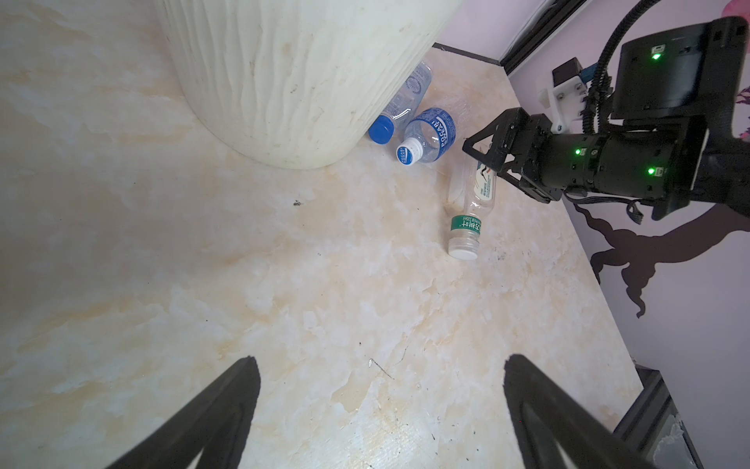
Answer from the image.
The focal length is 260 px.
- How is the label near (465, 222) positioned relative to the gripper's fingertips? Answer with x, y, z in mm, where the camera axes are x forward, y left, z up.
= [270, -120, 52]
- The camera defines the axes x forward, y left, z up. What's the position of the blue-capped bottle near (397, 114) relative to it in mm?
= [353, -24, 137]
